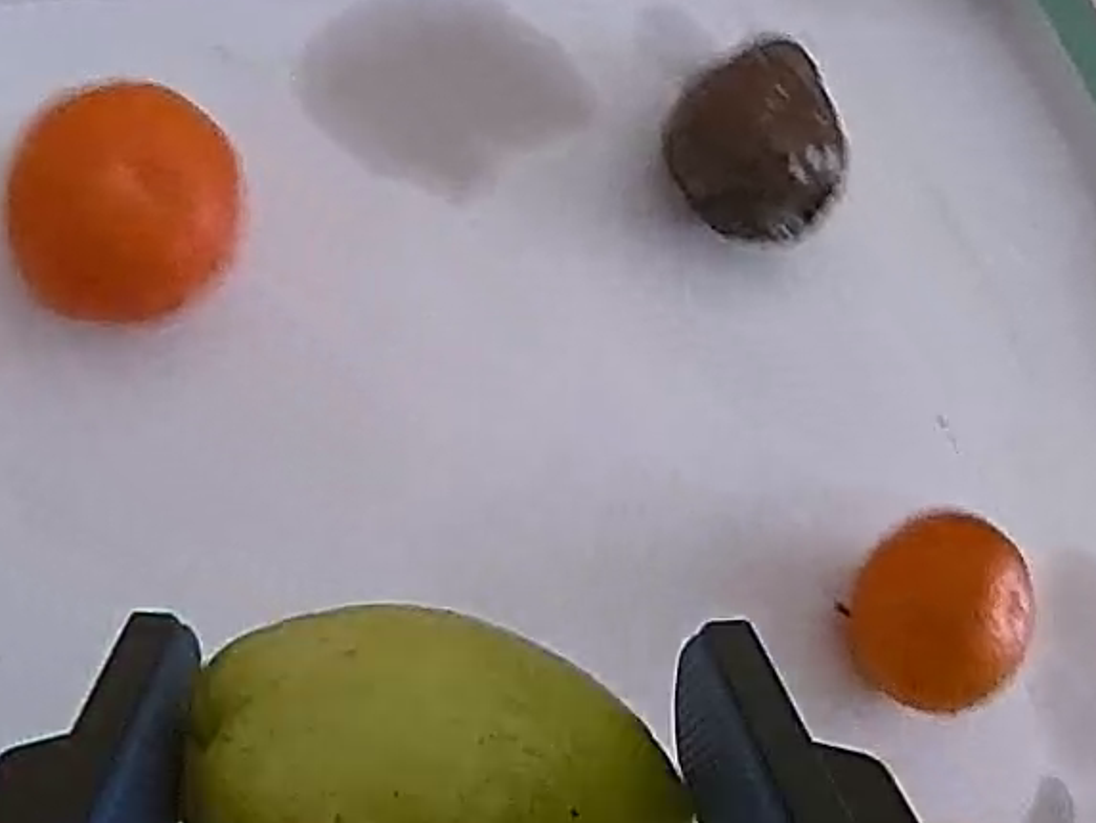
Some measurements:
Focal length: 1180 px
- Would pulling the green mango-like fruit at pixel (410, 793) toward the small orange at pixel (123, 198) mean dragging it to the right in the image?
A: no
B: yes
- A
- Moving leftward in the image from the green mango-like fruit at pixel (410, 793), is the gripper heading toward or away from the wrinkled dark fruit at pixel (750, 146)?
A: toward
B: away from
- B
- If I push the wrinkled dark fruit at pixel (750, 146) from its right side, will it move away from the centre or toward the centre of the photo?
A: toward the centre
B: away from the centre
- A
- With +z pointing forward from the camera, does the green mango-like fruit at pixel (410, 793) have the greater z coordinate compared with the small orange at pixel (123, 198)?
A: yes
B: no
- B
